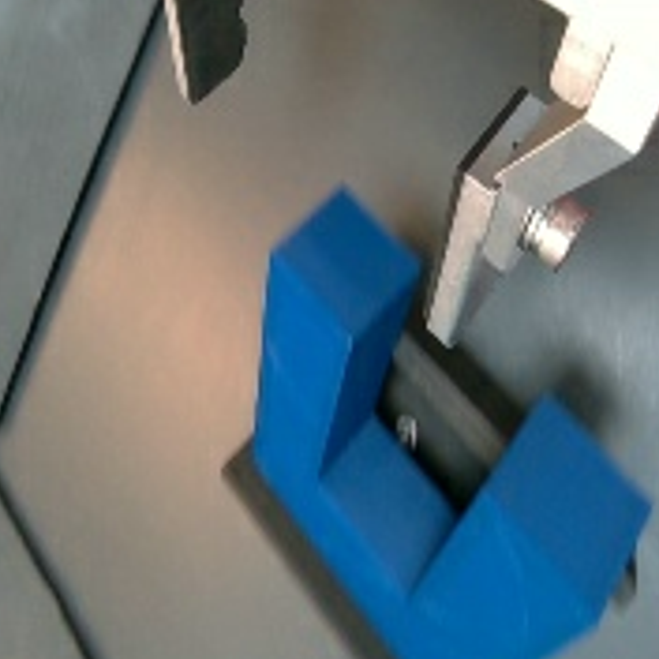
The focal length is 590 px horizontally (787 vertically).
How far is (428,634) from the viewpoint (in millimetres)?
186

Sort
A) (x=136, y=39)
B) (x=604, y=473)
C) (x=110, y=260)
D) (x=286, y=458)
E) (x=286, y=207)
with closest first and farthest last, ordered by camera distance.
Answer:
(x=604, y=473), (x=286, y=458), (x=286, y=207), (x=136, y=39), (x=110, y=260)

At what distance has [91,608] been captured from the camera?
1.056ft

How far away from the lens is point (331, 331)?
15.1 centimetres

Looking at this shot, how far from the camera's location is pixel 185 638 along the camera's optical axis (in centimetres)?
29.4

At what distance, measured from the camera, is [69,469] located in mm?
326

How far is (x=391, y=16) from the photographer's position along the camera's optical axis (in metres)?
0.23

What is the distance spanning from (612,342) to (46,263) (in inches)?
10.88

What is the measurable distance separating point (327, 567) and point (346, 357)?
9.6 centimetres

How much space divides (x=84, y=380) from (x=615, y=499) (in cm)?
27.0

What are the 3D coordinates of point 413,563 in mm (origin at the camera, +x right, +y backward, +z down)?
(27, -193, 57)

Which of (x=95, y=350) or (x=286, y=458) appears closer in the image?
(x=286, y=458)

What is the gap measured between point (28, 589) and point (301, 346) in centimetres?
25.6

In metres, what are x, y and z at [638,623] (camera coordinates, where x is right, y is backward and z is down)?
(0.105, -0.209, 0.075)

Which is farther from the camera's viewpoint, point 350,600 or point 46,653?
point 46,653

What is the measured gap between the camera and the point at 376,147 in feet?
0.79

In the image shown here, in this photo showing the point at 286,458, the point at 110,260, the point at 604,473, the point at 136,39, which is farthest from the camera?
the point at 110,260

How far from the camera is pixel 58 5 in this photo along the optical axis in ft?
0.88

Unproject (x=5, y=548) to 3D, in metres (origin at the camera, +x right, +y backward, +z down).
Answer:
(-0.191, -0.335, 0.097)

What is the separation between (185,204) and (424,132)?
0.12 m

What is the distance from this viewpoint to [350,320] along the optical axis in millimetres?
150

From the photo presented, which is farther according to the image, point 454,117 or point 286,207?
point 286,207
